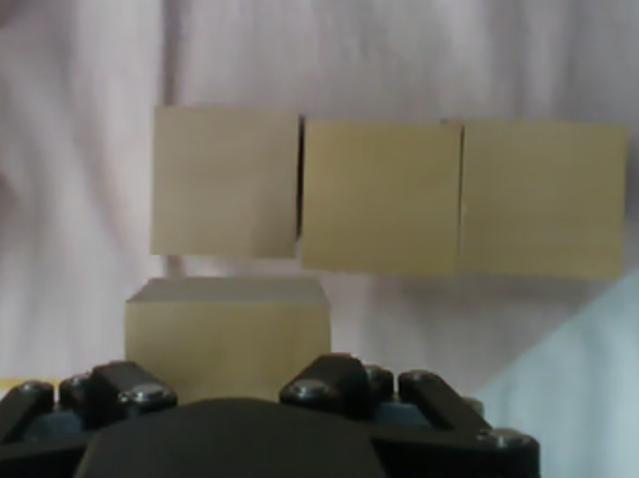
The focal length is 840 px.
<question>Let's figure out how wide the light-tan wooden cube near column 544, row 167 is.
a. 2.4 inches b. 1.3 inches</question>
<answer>a</answer>
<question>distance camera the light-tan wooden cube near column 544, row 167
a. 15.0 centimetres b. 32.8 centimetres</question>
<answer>b</answer>
